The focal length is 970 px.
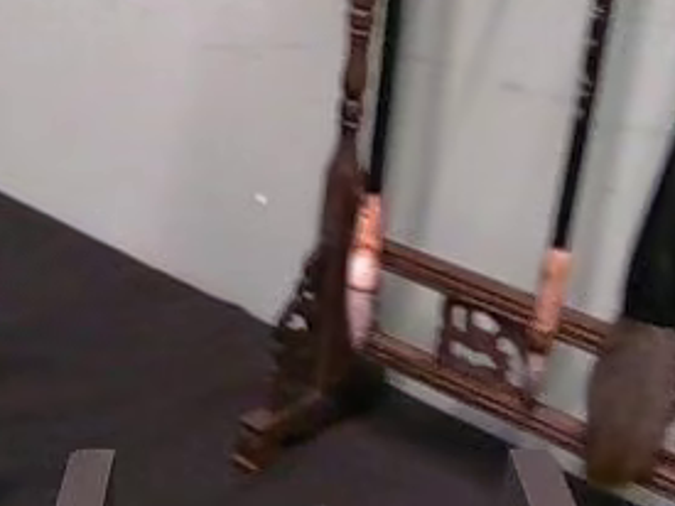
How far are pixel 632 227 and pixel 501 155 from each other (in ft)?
0.222

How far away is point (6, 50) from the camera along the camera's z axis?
0.695m

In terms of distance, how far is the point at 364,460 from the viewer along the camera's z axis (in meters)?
0.464

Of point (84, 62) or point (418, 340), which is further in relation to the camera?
point (84, 62)

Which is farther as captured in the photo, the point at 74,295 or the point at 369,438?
the point at 74,295

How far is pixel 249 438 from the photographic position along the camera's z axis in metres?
0.444

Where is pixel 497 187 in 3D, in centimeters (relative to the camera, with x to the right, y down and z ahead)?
(7.4, -3.1, 46.0)

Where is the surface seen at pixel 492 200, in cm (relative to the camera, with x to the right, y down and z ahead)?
(7.2, -2.6, 46.3)

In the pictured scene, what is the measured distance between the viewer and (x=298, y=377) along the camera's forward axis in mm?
456

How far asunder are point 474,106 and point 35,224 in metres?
0.367

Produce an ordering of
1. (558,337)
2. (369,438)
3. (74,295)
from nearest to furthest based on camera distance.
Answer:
(558,337), (369,438), (74,295)

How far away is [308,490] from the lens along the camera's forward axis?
17.34 inches

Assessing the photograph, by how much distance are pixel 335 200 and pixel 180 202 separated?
0.206m

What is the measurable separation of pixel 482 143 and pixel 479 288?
0.086 meters

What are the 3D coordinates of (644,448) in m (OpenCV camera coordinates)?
(0.107, 0.068, 0.353)

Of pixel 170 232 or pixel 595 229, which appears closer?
pixel 595 229

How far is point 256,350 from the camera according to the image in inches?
21.58

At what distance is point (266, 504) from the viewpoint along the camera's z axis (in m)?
0.427

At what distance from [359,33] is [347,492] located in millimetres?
202

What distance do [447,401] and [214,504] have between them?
0.462 ft

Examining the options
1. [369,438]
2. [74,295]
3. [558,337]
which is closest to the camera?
[558,337]

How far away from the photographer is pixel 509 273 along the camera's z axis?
0.467 meters

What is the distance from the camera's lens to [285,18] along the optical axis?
516 mm
